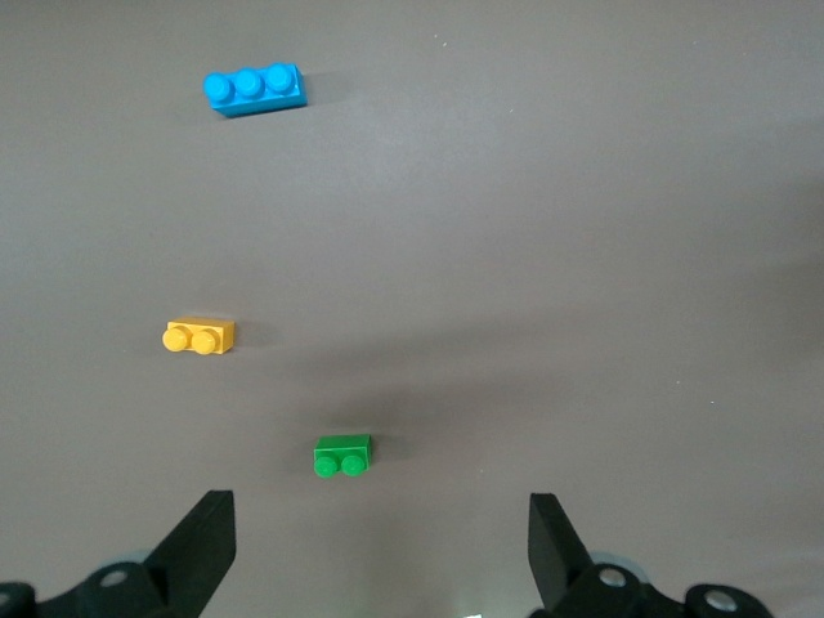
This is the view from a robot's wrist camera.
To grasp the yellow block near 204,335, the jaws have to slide left.
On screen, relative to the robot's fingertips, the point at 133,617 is lower.
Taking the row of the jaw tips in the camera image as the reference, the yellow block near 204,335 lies above it.
